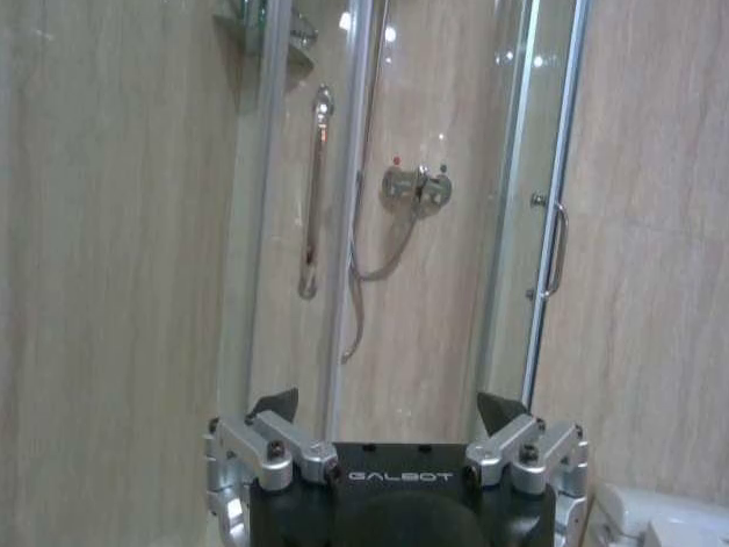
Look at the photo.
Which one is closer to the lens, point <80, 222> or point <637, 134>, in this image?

point <80, 222>

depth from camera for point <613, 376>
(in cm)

114.0

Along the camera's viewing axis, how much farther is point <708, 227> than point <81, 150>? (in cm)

61.3

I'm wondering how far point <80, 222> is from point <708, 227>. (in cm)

152.5

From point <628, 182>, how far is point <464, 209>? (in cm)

48.9

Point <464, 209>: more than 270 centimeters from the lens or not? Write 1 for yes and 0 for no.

0

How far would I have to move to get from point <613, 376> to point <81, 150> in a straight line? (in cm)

134.9

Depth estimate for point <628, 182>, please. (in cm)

111.1

